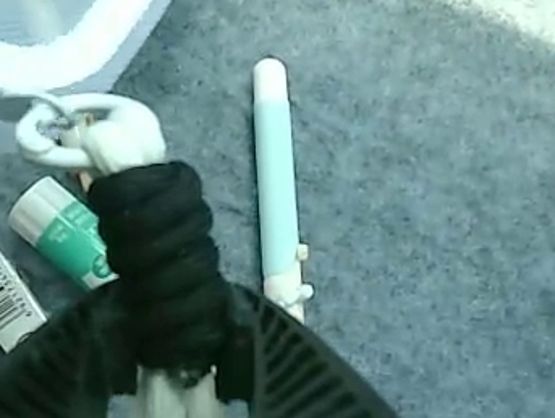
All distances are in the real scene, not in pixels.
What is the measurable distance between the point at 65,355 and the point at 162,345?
0.63 inches

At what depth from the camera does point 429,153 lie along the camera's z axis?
253 millimetres

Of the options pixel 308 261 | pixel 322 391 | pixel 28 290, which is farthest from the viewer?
pixel 308 261

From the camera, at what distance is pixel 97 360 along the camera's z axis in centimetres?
10.8

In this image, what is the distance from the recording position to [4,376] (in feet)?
0.32

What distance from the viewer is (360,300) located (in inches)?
9.57

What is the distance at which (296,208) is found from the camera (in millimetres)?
244

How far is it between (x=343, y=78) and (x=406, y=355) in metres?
0.09

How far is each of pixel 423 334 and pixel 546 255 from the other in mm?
50

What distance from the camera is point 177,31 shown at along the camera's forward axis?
0.25 metres

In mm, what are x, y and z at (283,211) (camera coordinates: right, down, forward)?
(2, 1, 234)

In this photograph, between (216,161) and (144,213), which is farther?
(216,161)

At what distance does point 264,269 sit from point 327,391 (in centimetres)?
13.2

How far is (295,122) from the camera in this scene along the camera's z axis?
0.25 metres

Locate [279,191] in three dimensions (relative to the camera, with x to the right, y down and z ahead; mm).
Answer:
(1, -6, 236)

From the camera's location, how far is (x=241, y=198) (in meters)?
0.24

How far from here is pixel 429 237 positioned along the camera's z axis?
249 millimetres

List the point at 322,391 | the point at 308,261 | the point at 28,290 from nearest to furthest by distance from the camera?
the point at 322,391 → the point at 28,290 → the point at 308,261

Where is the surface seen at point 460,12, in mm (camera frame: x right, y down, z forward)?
(65, -70, 261)

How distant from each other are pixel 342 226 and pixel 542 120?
80mm

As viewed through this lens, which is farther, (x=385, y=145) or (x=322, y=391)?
(x=385, y=145)

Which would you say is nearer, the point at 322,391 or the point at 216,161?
the point at 322,391

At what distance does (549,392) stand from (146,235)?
0.18 meters
